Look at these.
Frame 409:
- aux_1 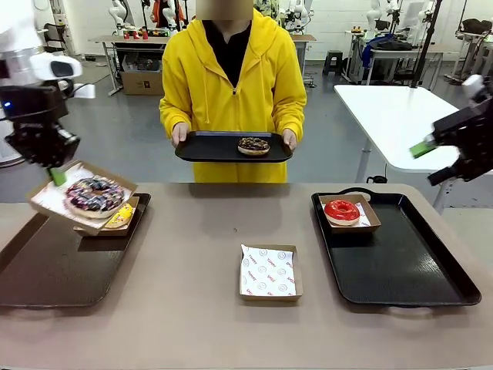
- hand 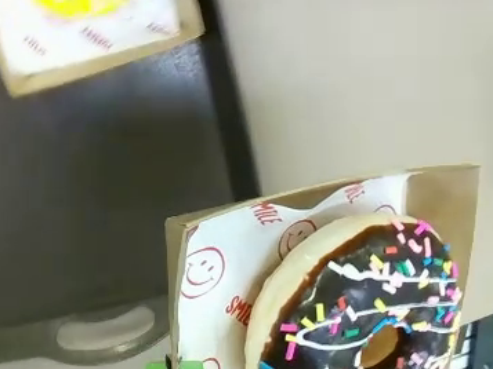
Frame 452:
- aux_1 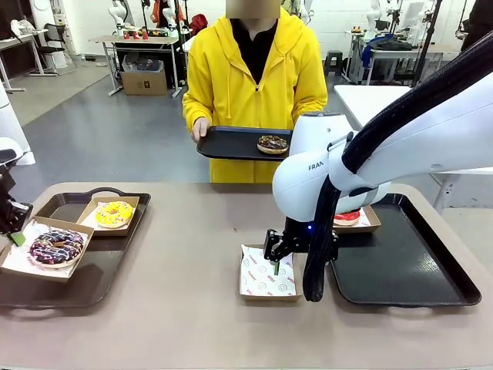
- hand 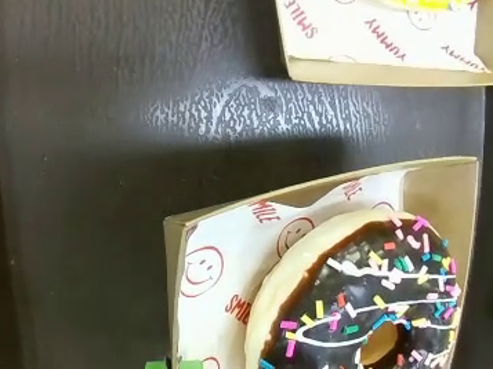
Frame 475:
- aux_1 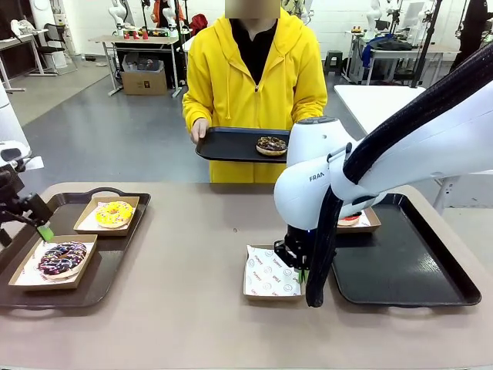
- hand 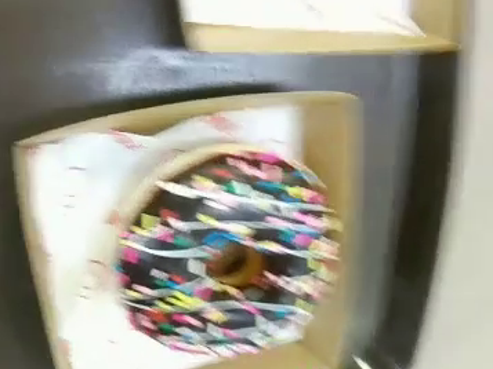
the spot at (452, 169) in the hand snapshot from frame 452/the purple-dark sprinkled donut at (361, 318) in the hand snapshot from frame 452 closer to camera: the purple-dark sprinkled donut at (361, 318) in the hand snapshot from frame 452
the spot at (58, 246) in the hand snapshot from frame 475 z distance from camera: 19 cm
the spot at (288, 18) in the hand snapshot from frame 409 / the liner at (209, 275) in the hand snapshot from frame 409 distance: 26 cm
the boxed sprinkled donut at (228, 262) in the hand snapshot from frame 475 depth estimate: 20 cm
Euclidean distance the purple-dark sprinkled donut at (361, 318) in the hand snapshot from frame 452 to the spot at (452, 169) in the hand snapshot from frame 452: 7 cm
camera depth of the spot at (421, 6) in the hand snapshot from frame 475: 23 cm
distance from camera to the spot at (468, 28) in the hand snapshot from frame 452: 24 cm
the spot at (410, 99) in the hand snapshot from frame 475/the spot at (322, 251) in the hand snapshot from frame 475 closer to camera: the spot at (322, 251) in the hand snapshot from frame 475
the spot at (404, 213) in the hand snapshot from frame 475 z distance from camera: 27 cm
